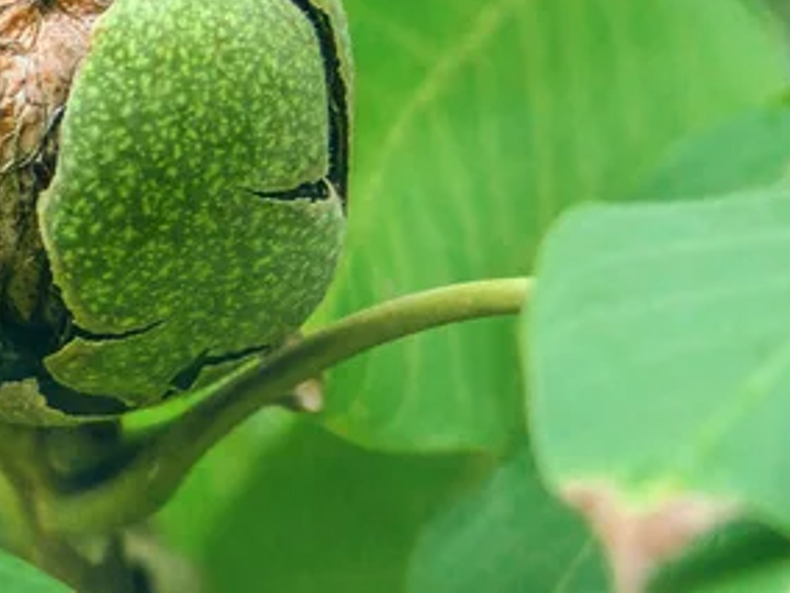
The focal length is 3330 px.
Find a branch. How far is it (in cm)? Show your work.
Location: (262, 391)
Edges: (45, 524), (524, 279)
Size in the image = √((524 − 45)² + (524 − 279)²) = 538 px
Actual size ≈ 4.8 cm
Distance from the camera = focal length × actual size ÷ size in the image = 3330 × 4.8 ÷ 538 = 29.7 cm
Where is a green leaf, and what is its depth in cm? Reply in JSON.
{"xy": [482, 26], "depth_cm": 35.9}
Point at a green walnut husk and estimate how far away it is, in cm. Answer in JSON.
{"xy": [70, 132], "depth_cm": 26.9}
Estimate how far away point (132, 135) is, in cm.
26.9
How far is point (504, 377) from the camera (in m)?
0.336
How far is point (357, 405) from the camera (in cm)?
32.1
